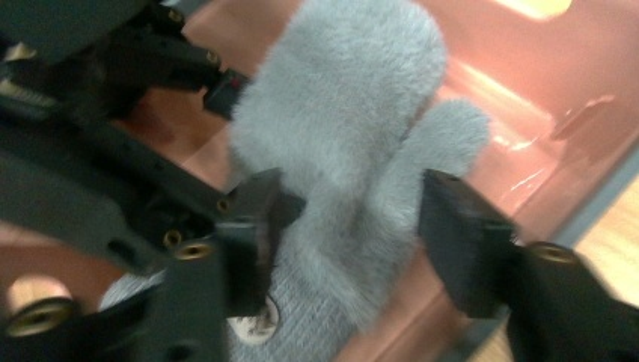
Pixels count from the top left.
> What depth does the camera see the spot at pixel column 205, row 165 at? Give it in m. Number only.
0.213
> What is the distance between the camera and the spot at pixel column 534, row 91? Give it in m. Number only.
0.186
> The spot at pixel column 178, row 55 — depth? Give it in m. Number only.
0.130
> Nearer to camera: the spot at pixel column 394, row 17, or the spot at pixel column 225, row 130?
spot at pixel column 394, row 17
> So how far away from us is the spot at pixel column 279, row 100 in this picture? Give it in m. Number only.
0.152
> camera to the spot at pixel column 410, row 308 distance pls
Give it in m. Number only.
0.163
